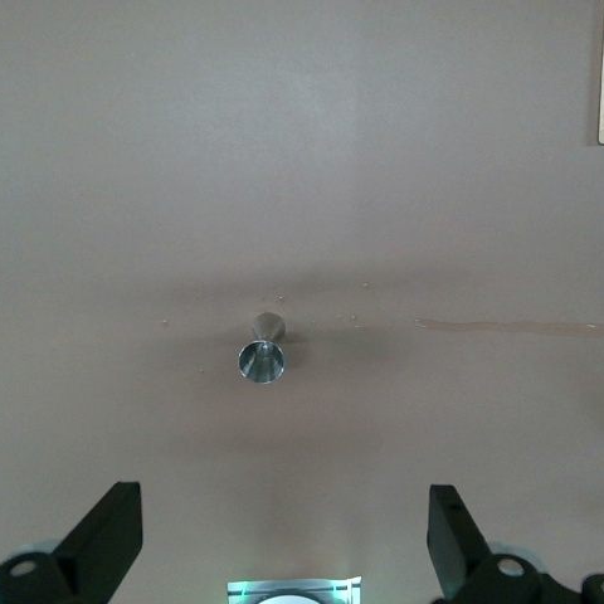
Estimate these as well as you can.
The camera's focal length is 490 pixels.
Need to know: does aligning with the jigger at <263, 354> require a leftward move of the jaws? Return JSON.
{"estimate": true}
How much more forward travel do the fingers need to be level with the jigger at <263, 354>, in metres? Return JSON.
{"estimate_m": 0.345}
